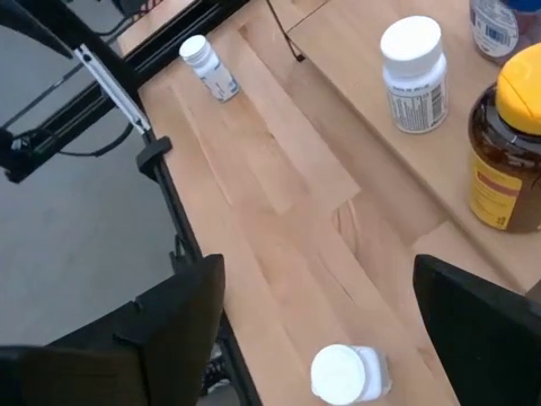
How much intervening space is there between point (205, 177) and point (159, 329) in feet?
1.424

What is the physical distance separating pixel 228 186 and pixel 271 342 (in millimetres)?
197

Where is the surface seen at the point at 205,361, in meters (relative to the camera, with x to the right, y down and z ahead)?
(-0.016, 0.039, 0.091)

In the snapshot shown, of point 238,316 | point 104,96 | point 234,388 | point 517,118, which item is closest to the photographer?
point 517,118

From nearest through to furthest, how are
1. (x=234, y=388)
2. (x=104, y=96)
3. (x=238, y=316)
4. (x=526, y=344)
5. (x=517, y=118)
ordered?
(x=526, y=344), (x=517, y=118), (x=234, y=388), (x=238, y=316), (x=104, y=96)

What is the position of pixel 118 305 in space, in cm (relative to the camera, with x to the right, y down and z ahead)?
(-65.0, 43.9, 160.4)

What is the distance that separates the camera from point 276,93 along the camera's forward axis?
1.633 feet

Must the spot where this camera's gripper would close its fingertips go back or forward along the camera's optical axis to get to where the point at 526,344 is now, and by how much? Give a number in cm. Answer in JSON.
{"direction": "back", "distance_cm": 4.7}

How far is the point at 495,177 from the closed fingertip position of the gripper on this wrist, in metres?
0.161

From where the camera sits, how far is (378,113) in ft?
1.200

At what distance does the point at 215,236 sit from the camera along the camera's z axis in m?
0.444

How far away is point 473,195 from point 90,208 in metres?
2.014

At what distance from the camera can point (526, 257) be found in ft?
0.850

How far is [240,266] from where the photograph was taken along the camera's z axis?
0.412m

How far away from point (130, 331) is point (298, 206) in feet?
1.156

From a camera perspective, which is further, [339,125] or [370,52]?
[339,125]

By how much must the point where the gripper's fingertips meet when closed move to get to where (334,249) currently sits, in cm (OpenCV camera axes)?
(4.9, 2.8, 26.4)

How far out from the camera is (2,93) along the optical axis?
3033 mm

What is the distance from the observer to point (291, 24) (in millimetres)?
544

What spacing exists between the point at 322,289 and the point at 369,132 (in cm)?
18.2

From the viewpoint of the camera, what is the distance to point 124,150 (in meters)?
2.044

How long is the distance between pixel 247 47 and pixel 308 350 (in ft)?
1.448

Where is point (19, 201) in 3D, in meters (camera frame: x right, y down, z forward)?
(-1.504, -0.010, 2.273)

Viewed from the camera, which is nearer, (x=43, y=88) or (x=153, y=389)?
(x=153, y=389)

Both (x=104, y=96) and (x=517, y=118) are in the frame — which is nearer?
(x=517, y=118)

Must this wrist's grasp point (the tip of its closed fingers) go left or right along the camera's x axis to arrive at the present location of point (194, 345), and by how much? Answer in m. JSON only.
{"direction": "left", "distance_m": 0.033}

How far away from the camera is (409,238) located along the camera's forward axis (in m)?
0.344
